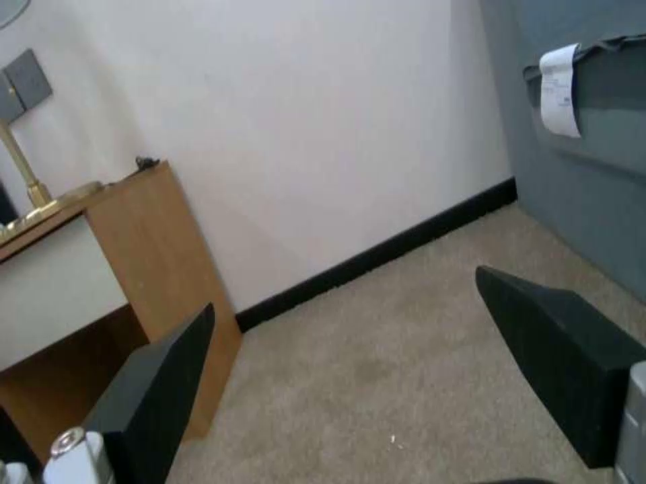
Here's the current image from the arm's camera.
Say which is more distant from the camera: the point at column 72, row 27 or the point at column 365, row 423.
The point at column 72, row 27

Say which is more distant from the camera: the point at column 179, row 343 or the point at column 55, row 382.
The point at column 55, row 382

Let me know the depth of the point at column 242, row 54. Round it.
31 inches

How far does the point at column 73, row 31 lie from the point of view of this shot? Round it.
32 inches

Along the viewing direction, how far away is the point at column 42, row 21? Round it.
32 inches

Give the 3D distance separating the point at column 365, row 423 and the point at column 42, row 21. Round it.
40 inches

